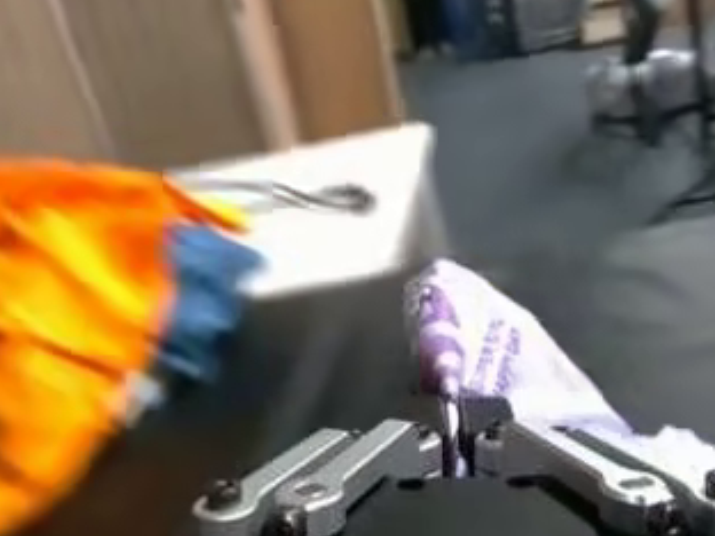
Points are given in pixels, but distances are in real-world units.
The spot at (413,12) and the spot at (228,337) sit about 701.8cm from each other.
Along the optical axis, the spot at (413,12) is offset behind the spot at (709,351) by 671.2cm.
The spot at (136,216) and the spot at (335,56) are 162.4cm apart.
